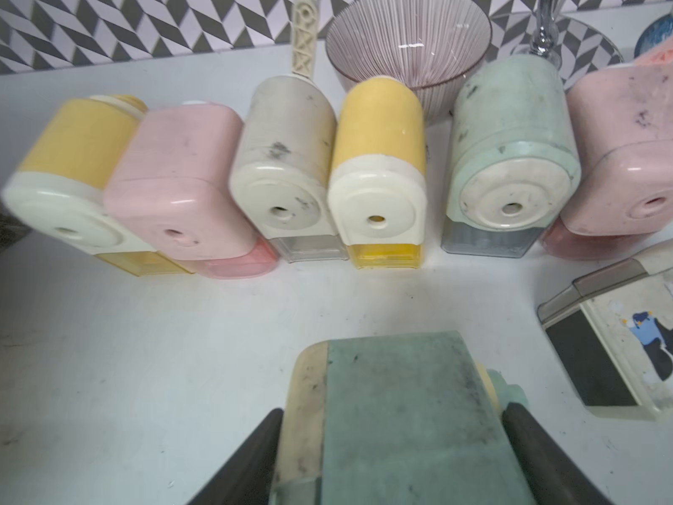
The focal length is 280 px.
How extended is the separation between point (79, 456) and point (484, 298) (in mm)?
254

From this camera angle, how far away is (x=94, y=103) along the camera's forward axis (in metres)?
0.168

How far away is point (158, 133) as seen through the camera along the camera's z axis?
0.522ft

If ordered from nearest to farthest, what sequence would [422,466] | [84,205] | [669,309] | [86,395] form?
[422,466] → [669,309] → [84,205] → [86,395]

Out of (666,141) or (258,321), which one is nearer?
(666,141)

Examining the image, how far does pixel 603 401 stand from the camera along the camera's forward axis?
12.6 centimetres

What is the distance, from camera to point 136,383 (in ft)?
0.617

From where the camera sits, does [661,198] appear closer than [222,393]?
Yes

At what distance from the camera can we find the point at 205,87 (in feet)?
1.064

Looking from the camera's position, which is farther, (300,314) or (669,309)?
(300,314)

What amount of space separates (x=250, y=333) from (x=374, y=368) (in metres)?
0.127

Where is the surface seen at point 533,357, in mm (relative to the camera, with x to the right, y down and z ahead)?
(118, 58, 156)

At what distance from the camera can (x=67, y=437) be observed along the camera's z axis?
18.1 centimetres

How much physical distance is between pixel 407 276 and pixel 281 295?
0.087m

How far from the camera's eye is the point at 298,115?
0.473 feet

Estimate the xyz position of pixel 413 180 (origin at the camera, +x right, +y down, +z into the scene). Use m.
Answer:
(0.035, -0.030, 0.125)

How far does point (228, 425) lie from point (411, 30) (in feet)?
1.027

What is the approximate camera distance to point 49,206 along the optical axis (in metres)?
0.155

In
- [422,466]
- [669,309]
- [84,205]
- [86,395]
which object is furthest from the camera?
[86,395]

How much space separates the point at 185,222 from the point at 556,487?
0.169m

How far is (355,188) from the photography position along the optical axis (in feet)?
0.423

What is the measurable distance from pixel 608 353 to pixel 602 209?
67 mm

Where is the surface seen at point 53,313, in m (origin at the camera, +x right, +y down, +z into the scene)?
(-0.195, 0.040, 0.219)
